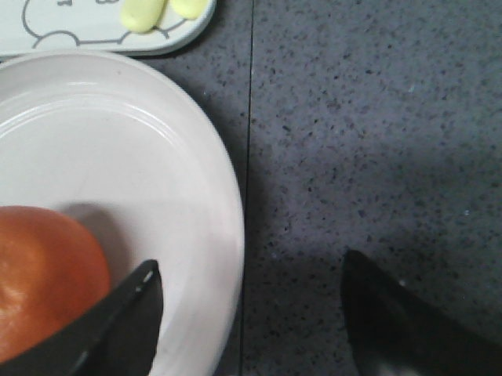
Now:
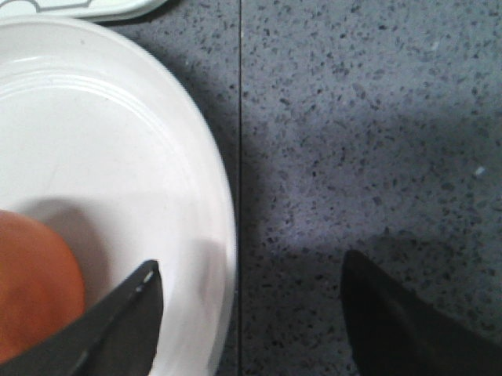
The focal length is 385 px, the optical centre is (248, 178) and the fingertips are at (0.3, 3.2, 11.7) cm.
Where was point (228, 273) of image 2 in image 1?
[235, 270]
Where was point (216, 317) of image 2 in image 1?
[223, 309]
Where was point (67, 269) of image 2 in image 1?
[96, 262]
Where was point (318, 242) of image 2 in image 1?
[312, 247]
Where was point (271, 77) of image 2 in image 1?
[275, 107]
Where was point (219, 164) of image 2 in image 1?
[232, 177]
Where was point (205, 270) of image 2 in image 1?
[215, 268]
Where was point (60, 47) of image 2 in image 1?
[97, 75]
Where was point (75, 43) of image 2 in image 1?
[111, 73]
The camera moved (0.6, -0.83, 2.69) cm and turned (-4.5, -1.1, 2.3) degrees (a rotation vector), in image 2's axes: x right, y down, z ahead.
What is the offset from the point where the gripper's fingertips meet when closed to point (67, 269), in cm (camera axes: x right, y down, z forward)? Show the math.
Match in image 1: (96, 262)
Lens distortion: small
Corrected for the turn = (96, 262) rotated by (4.5, 1.1, -2.3) degrees = (109, 236)
Disparity in x = 109 - 67 = 42 px
Pixels from centre = 109 - 248 = -139 px
Depth = (focal length * move right - pixels from centre * move ahead) / disparity = (385 * 0.6 - (-139) * 2.69) / 42 = (231 - (-373.91)) / 42 = 604.91 / 42 = 14.4 cm
Right of the camera = (x - centre x) * depth / focal length = (67 - 248) * 14.4 / 385 = -6.8 cm
Down from the camera = (y - centre y) * depth / focal length = (269 - 178) * 14.4 / 385 = 3.4 cm
Offset = (right, down, depth) - fingertips = (-6.8, 3.4, 14.4) - (0.3, 3.2, 11.7) = (-7.1, 0.2, 2.7) cm
Would closing now pinch that exact spot? no
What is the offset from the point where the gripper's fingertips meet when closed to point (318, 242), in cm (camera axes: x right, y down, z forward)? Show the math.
Match in image 1: (312, 247)
Lens distortion: small
Corrected for the turn = (312, 247) rotated by (4.5, 1.1, -2.3) degrees = (321, 214)
Disparity in y = 214 - 242 = -28 px
Pixels from centre = 214 - 178 = 36 px
Depth = (focal length * move down - pixels from centre * move ahead) / disparity = (385 * (-0.83) - 36 * 2.69) / (-28) = (-319.55 - 96.84) / (-28) = -416.39 / (-28) = 14.9 cm
Right of the camera = (x - centre x) * depth / focal length = (318 - 248) * 14.9 / 385 = 2.7 cm
Down from the camera = (y - centre y) * depth / focal length = (242 - 178) * 14.9 / 385 = 2.5 cm
Offset = (right, down, depth) - fingertips = (2.7, 2.5, 14.9) - (0.3, 3.2, 11.7) = (2.4, -0.7, 3.2) cm
Would closing now pinch that exact spot? no
